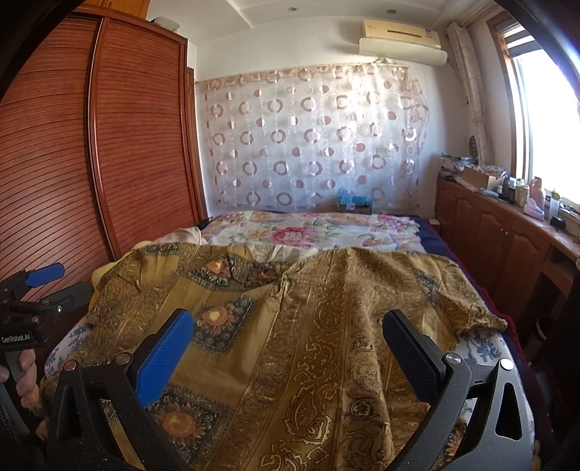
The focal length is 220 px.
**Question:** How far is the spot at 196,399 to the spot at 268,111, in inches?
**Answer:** About 86.5 inches, straight-line.

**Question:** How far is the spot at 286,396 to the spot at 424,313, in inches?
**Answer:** About 7.9 inches, straight-line.

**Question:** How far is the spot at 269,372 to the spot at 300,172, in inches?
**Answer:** About 79.6 inches, straight-line.

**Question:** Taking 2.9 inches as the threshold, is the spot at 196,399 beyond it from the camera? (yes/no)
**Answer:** yes

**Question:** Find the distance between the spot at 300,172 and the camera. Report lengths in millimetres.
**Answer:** Depth: 2045 millimetres.

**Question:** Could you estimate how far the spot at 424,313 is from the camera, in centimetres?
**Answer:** 24.7 centimetres.

